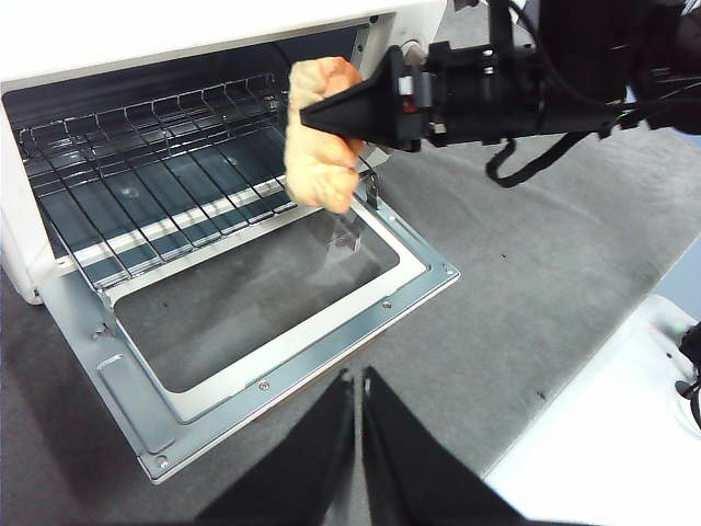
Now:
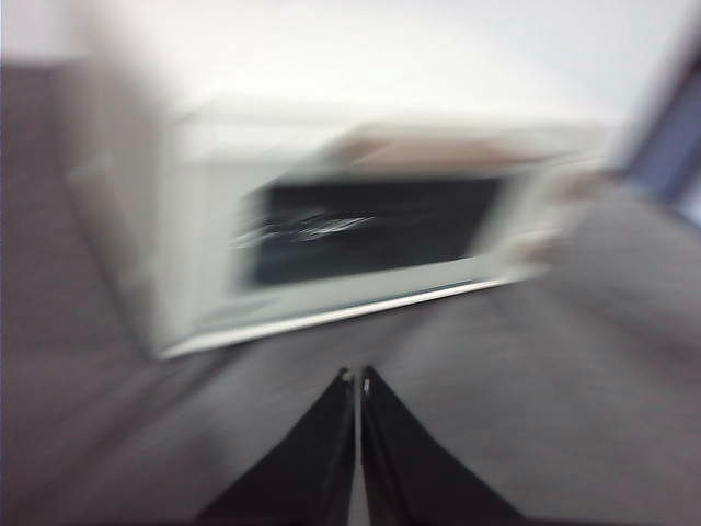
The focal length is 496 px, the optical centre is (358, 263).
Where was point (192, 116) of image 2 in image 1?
out of view
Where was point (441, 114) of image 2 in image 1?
[225, 40]
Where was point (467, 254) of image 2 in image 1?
hidden
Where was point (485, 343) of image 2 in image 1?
[357, 226]
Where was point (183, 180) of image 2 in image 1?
out of view
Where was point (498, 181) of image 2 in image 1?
hidden
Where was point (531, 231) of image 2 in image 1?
hidden
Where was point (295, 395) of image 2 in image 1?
[176, 310]
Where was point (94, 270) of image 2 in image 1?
out of view
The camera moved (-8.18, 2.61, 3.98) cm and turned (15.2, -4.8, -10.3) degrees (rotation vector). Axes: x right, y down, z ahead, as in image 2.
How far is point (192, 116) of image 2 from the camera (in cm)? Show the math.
Same point in image 1: out of view, so can't triangulate
Estimated depth ≈ 21.4 cm
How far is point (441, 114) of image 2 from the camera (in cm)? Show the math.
Same point in image 1: (225, 40)
Lens distortion: small
Without the rotation = (225, 40) rotated by (-15.2, 4.8, 10.3) degrees = (304, 172)
Disparity in x = 304 − 441 = -137 px
Pixels from centre = 304 − 358 = -54 px
Depth = (focal length × move right − pixels from centre × move ahead) ÷ disparity = (496 × (-8.18) − (-54) × 3.98) ÷ (-137) = (-4057.28 − (-214.92)) ÷ (-137) = -3842.36 ÷ (-137) = 28.0 cm
